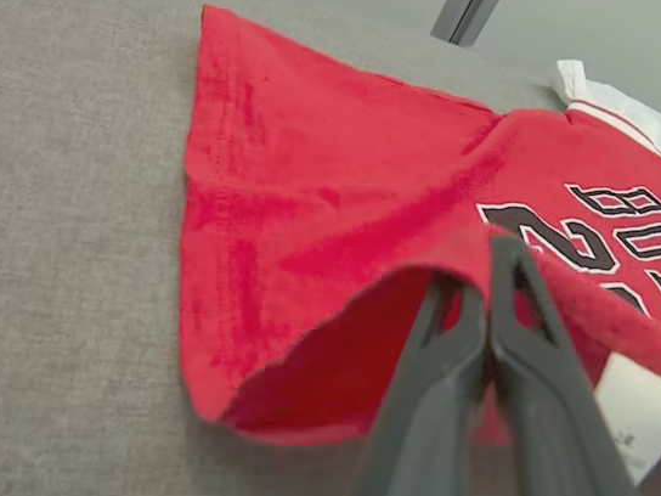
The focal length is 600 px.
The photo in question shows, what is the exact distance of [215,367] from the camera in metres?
0.206

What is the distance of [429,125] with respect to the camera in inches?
13.19

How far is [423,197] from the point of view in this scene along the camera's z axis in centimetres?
27.6

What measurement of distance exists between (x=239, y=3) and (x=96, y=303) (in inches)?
9.29

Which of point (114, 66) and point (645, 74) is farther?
point (645, 74)

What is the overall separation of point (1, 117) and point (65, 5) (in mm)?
91

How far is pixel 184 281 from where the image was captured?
225 millimetres

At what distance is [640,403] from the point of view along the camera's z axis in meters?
0.148

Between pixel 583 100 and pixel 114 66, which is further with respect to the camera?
pixel 583 100

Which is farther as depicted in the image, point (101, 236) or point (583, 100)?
point (583, 100)

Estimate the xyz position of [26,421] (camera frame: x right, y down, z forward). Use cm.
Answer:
(-8.0, 4.6, 18.8)

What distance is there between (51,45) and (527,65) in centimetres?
67.0

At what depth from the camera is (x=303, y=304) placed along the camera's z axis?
0.228 metres

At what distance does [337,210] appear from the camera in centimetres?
26.2

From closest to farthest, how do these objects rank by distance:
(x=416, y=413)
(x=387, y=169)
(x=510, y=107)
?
1. (x=416, y=413)
2. (x=387, y=169)
3. (x=510, y=107)

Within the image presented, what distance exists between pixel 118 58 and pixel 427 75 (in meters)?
0.184

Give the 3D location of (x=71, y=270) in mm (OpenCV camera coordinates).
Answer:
(-80, 7, 219)

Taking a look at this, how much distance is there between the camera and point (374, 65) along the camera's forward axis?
1.242 feet

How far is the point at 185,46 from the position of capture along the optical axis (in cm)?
32.1

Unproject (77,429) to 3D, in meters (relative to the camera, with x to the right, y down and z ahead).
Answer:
(-0.068, 0.050, 0.190)

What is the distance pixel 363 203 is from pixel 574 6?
639mm

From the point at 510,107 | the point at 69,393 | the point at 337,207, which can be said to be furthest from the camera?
the point at 510,107
